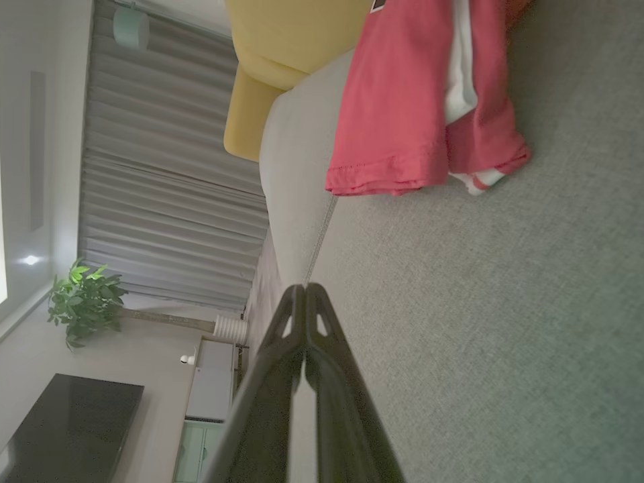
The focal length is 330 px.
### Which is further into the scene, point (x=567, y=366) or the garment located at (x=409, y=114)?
garment located at (x=409, y=114)

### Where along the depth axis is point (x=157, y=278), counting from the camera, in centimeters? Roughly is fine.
396

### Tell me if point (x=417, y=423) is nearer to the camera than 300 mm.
yes

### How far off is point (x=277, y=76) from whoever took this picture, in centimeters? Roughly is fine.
183

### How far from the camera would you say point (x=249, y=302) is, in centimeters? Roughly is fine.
404

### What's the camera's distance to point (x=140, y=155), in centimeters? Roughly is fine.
342

